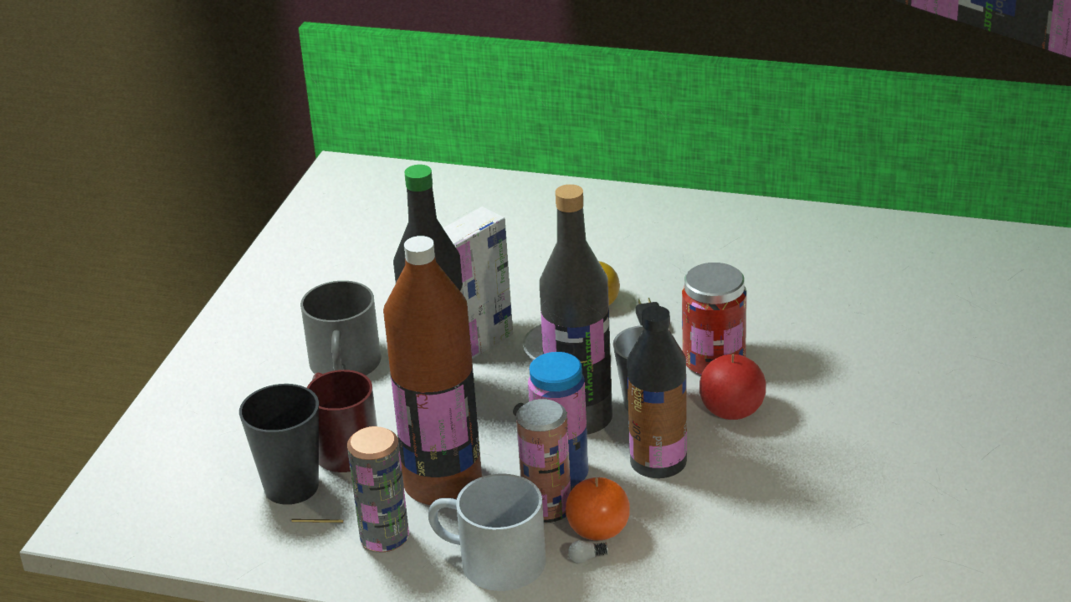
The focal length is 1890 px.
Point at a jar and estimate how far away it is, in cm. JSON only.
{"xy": [713, 314], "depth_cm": 217.2}
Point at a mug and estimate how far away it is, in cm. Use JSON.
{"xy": [340, 328], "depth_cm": 221.6}
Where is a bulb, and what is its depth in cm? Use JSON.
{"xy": [586, 550], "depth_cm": 196.0}
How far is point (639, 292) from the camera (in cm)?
238.5
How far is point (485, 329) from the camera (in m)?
2.280
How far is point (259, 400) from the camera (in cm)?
206.8
